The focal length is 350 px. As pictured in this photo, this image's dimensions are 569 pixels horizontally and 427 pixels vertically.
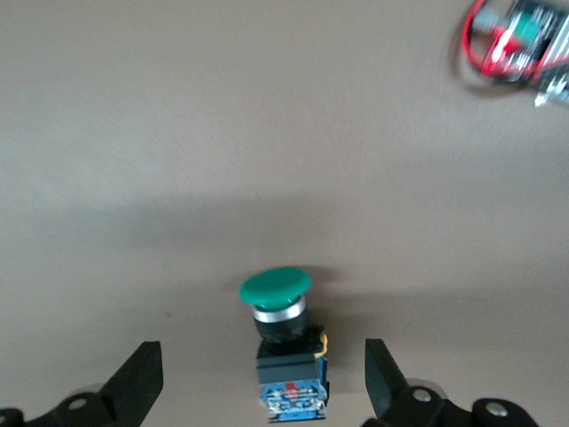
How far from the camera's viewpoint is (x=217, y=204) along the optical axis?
0.664ft

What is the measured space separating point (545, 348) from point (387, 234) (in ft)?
0.348

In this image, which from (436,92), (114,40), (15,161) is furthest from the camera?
(15,161)

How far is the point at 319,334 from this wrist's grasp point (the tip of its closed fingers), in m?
0.043

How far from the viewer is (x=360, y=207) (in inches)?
7.50

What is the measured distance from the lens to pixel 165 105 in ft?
0.650

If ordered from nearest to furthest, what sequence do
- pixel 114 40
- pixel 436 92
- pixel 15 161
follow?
pixel 436 92, pixel 114 40, pixel 15 161

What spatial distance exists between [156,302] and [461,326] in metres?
0.182

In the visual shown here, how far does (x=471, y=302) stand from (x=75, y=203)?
24.4 centimetres

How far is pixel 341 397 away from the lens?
0.210 metres

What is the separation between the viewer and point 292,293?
0.590 ft

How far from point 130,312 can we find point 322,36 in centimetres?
20.1

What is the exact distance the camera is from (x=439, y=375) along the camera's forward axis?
0.648ft

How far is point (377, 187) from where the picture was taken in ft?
0.615

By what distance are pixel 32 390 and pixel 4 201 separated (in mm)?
133

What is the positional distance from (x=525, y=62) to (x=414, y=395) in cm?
15.4

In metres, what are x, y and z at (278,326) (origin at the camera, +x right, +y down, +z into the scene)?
(-0.005, 0.057, 0.181)

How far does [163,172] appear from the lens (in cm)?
20.4

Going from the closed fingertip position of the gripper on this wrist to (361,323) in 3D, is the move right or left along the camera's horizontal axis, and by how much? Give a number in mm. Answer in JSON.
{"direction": "right", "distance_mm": 54}

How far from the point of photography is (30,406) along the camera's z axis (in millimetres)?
243

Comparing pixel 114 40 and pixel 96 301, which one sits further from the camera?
pixel 96 301

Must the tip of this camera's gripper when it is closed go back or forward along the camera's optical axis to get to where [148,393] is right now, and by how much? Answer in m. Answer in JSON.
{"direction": "back", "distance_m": 0.030}

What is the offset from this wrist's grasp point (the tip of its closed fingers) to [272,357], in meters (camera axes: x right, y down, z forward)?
(0.002, 0.012, 0.018)

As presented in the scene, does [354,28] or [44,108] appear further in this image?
[44,108]

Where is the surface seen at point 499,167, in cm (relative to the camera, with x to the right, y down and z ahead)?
(11.0, -2.6, 17.7)

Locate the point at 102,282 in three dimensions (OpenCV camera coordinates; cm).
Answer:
(-11.9, 4.2, 22.1)

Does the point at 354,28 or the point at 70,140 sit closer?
the point at 354,28
